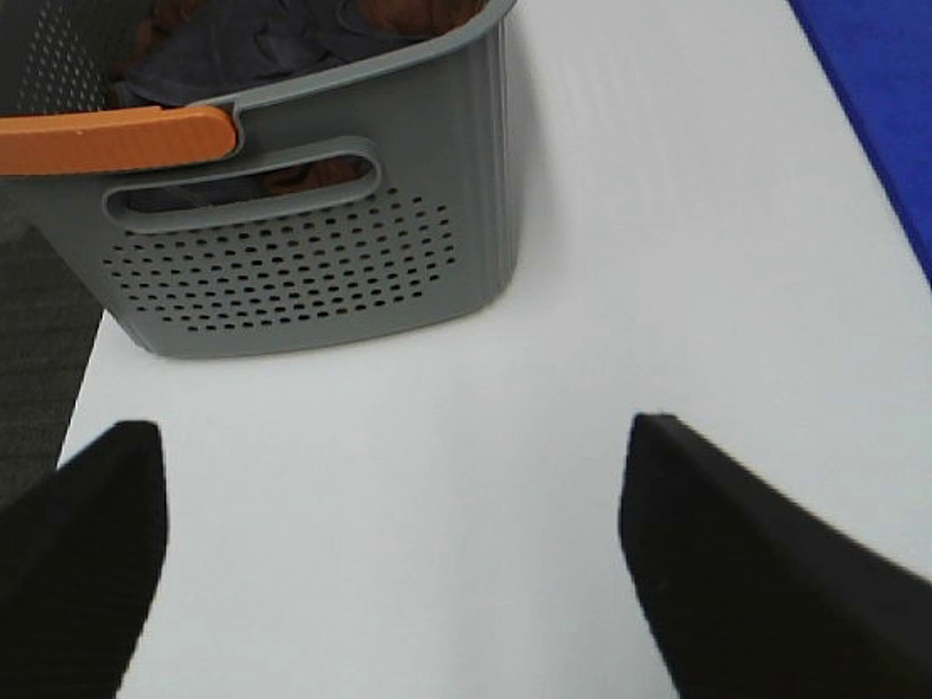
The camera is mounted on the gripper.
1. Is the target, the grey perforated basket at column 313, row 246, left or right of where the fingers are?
Should be left.
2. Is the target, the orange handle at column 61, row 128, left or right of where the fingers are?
Should be left.
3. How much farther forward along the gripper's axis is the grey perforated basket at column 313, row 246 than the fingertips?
It's 27.1 centimetres.
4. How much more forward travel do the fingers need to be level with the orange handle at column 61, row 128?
21.5 centimetres ahead.
